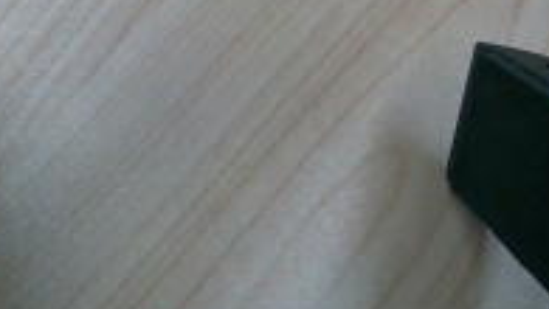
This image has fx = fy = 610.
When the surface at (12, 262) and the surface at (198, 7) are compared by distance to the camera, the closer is the surface at (12, 262).
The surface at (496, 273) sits 4 inches from the camera.
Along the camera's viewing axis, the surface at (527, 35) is 5 inches out.
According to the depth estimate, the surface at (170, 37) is 4 inches from the camera.
